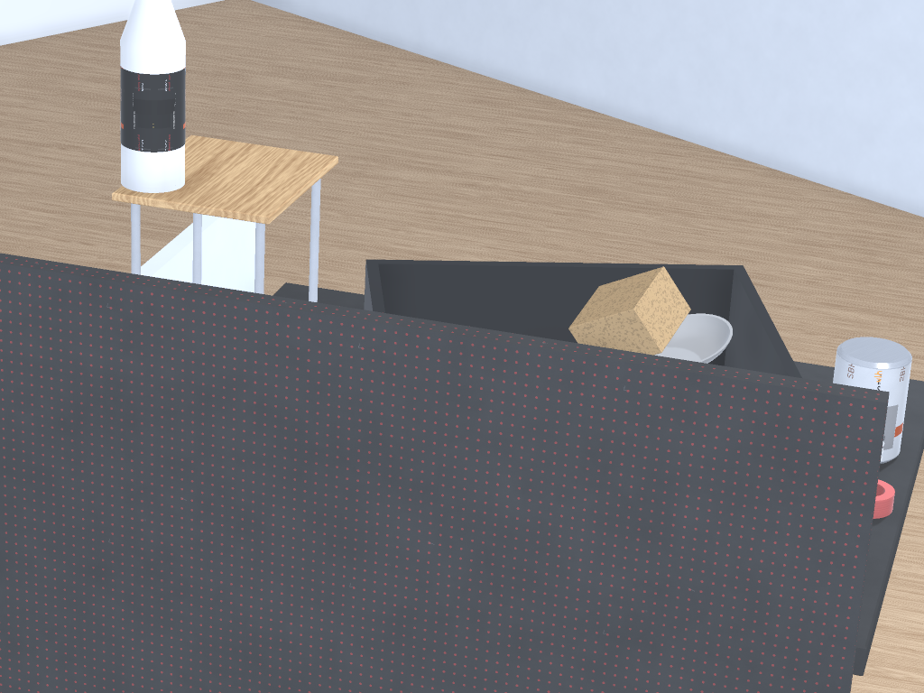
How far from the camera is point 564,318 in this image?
8.428 ft

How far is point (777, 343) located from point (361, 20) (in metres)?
3.978

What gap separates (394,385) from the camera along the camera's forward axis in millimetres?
1779

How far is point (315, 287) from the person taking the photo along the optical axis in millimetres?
2430

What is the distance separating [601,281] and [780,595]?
33.19 inches

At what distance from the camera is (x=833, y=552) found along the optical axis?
1.730 m

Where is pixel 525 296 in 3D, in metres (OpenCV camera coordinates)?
(0.067, -0.053, 2.555)

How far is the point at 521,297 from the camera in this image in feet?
8.382

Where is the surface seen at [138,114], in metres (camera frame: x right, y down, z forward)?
(-0.298, -0.214, 2.240)

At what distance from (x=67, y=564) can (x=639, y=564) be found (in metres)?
0.464

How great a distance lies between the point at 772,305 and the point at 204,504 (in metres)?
2.913

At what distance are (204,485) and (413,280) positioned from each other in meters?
0.717

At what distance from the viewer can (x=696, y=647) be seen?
178.9 cm

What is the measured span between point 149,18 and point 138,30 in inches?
0.58

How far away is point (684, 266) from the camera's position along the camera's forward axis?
2563 millimetres

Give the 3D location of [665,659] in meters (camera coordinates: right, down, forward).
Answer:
(0.151, 0.231, 1.800)

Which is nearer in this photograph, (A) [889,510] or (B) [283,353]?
(B) [283,353]

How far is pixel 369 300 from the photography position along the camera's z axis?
8.082 feet

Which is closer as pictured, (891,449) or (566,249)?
(891,449)

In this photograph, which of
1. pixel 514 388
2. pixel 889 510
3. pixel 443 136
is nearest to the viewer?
pixel 514 388

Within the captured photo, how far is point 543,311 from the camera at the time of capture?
8.410 feet

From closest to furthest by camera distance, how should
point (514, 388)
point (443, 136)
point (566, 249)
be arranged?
point (514, 388) < point (566, 249) < point (443, 136)
